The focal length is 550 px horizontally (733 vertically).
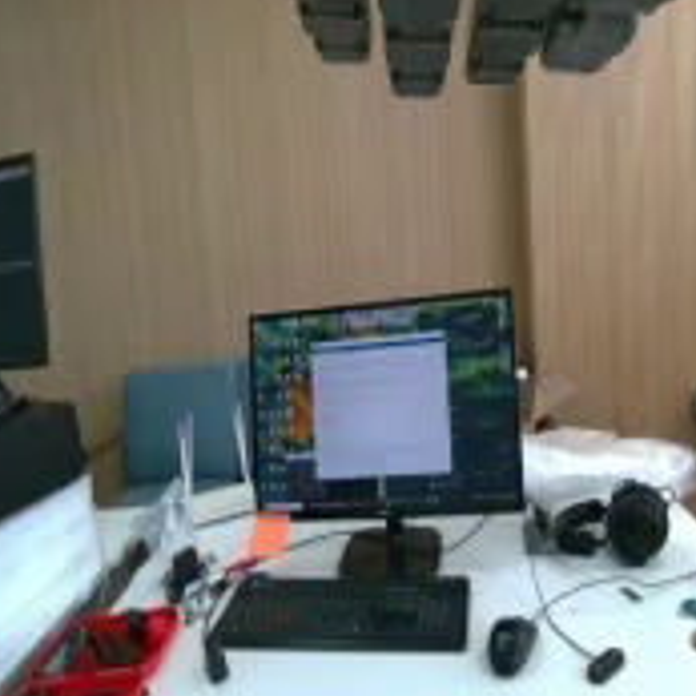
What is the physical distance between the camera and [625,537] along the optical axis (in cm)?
99.8

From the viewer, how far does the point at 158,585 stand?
3.938 ft

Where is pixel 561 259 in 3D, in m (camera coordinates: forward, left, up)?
(2.493, -0.997, 0.312)

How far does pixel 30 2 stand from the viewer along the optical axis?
2800mm

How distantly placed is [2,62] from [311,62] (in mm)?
1566

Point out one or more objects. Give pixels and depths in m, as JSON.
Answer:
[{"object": "desk", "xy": [416, 689], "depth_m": 0.829}, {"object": "monitor", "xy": [384, 404], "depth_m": 1.118}]

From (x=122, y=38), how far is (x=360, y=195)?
52.20 inches

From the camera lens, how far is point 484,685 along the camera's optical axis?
2.660ft

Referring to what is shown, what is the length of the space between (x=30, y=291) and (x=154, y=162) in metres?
1.778

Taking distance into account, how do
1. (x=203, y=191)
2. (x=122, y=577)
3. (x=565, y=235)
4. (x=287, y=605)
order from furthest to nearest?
(x=203, y=191), (x=565, y=235), (x=122, y=577), (x=287, y=605)

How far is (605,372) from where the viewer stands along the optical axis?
252.9 centimetres

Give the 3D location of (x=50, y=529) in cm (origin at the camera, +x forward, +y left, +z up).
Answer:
(128.7, 65.6, -30.0)

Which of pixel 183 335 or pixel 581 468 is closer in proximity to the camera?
pixel 581 468

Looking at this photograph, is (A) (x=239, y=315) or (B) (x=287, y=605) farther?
(A) (x=239, y=315)

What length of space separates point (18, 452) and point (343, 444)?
0.701 m

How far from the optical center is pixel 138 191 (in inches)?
111.99

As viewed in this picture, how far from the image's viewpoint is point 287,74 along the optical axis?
106.83 inches

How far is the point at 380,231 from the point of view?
2.746 metres
